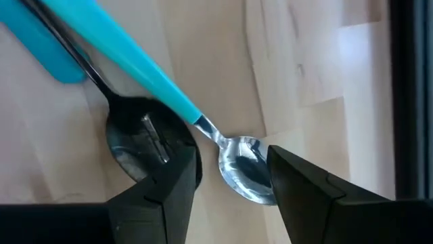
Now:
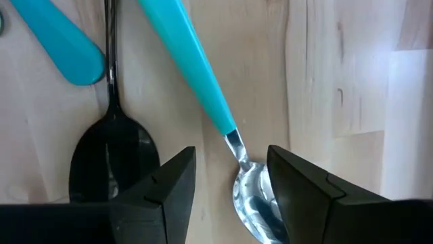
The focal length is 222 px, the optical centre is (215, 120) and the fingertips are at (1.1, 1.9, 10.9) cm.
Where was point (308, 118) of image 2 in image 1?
[276, 93]
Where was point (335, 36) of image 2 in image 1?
[287, 15]
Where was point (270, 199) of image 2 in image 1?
[252, 160]
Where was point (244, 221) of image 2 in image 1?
[234, 188]
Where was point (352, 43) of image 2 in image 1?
[304, 22]
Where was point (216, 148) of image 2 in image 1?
[195, 135]
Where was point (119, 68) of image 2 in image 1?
[97, 65]
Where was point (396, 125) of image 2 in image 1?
[353, 91]
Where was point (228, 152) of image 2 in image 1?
[204, 137]
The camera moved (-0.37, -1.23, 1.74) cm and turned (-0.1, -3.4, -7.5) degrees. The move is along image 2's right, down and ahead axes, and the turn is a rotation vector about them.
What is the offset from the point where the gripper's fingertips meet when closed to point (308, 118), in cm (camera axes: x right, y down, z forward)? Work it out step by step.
Same point in image 1: (276, 93)
Lens distortion: small
Without the rotation = (276, 93) rotated by (0.1, 3.4, 7.5) degrees = (294, 101)
Disparity in y = 101 − 118 = -17 px
Pixels from centre = 101 − 120 = -19 px
Depth = (focal length × move down − pixels from centre × move ahead) ÷ disparity = (222 × (-1.23) − (-19) × 1.74) ÷ (-17) = (-273.06 − (-33.06)) ÷ (-17) = -240 ÷ (-17) = 14.1 cm
Right of the camera = (x − centre x) × depth ÷ focal length = (308 − 215) × 14.1 ÷ 222 = 5.9 cm
Down from the camera = (y − centre y) × depth ÷ focal length = (118 − 120) × 14.1 ÷ 222 = -0.1 cm
From the fingertips = (right, down, depth) − fingertips = (5.9, -0.1, 14.1) − (1.1, 1.9, 10.9) = (4.8, -2.0, 3.2) cm
Between the fingers? no
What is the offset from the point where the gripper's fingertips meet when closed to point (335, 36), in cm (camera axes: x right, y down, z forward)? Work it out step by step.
Same point in image 1: (287, 15)
Lens distortion: small
Without the rotation = (287, 15) rotated by (0.1, 3.4, 7.5) degrees = (315, 23)
Disparity in x = 315 − 335 = -20 px
Pixels from centre = 315 − 215 = 100 px
Depth = (focal length × move right − pixels from centre × move ahead) ÷ disparity = (222 × (-0.37) − 100 × 1.74) ÷ (-20) = (-82.14 − 174) ÷ (-20) = -256.14 ÷ (-20) = 12.8 cm
Right of the camera = (x − centre x) × depth ÷ focal length = (335 − 215) × 12.8 ÷ 222 = 6.9 cm
Down from the camera = (y − centre y) × depth ÷ focal length = (36 − 120) × 12.8 ÷ 222 = -4.8 cm
From the fingertips = (right, down, depth) − fingertips = (6.9, -4.8, 12.8) − (1.1, 1.9, 10.9) = (5.8, -6.7, 1.9) cm
Between the fingers? no
